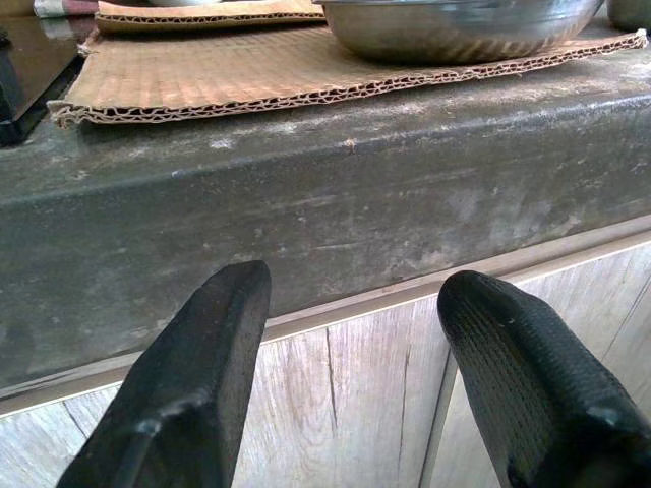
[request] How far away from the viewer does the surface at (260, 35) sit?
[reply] 29.2 cm
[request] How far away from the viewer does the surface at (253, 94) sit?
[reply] 16.3 cm
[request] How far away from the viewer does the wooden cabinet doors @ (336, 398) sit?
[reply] 23.4 cm
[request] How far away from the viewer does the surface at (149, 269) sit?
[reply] 14.8 cm
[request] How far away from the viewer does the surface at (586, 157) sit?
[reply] 18.9 cm
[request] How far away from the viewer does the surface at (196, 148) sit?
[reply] 14.3 cm
